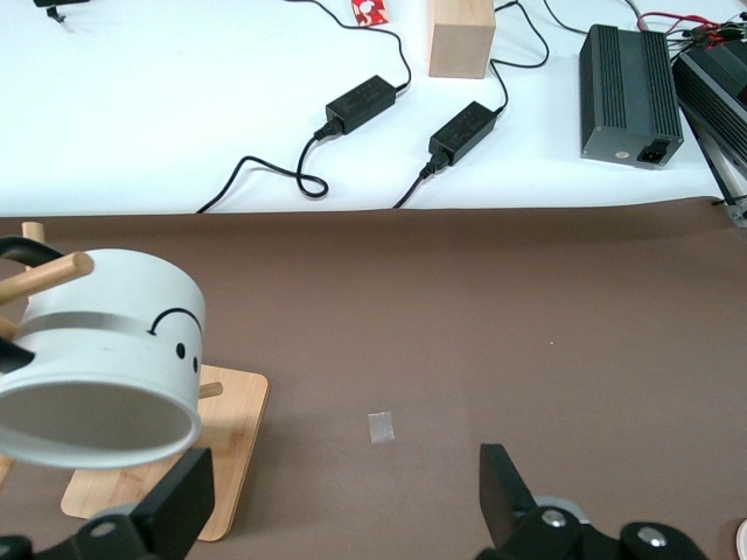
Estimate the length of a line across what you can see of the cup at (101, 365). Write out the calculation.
Real size ≈ 12.0 cm
Edges: (98, 467), (105, 249)
Apparent size = √((105 - 98)² + (467 - 249)²) = 218 px
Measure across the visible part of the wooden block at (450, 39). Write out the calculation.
Real size ≈ 9.6 cm
Edges: (428, 39), (491, 39)
Apparent size = 491 - 428 = 63 px
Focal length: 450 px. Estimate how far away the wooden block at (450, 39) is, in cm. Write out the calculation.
Distance from the camera = focal length × real size / apparent size = 450 × 9.6 / 63 = 68.6 cm
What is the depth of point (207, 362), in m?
0.499
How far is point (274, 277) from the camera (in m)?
0.552
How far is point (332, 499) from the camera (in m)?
0.434
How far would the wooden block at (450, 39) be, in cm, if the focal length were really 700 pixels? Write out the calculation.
Distance from the camera = focal length × real size / apparent size = 700 × 9.6 / 63 = 106.7 cm
